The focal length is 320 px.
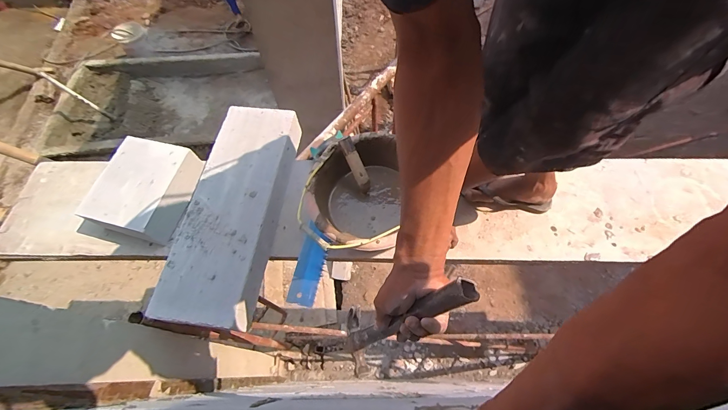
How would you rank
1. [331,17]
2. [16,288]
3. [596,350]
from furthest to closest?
1. [16,288]
2. [331,17]
3. [596,350]

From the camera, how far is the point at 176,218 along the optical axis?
32.11 inches

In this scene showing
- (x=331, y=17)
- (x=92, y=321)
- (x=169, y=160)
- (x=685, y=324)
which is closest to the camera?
(x=685, y=324)

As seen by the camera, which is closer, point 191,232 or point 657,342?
point 657,342

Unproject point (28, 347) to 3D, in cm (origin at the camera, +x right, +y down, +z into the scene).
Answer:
(-51.4, 21.8, 48.5)

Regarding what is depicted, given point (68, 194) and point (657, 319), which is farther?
point (68, 194)

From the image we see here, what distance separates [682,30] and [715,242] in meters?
0.295

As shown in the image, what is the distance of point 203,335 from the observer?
1.026m

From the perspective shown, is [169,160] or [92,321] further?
[169,160]

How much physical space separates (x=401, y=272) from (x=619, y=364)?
0.208 m

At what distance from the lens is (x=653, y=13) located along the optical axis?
1.098ft

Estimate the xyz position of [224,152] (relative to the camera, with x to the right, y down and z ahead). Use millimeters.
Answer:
(-364, -137, 826)

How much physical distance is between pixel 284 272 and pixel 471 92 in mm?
2059

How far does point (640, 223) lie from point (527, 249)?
298mm

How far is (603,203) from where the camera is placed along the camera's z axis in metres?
0.823

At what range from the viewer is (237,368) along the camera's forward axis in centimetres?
124.3

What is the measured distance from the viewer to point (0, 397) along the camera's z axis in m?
0.413

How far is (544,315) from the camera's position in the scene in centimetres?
206.4

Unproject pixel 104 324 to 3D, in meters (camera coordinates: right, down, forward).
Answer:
(-0.531, 0.245, 0.649)

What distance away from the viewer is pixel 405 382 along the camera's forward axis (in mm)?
1853

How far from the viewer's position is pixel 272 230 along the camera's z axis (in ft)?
2.614

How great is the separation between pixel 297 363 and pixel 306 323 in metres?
0.237

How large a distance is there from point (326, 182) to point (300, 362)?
1609 mm
